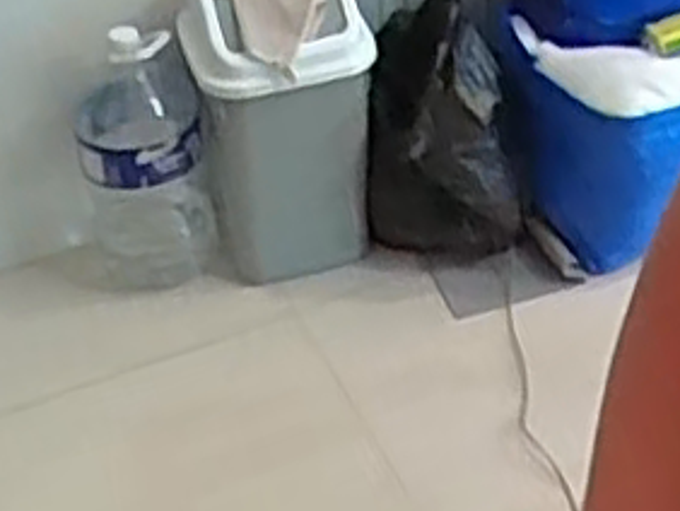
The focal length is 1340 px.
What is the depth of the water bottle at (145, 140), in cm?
176.5
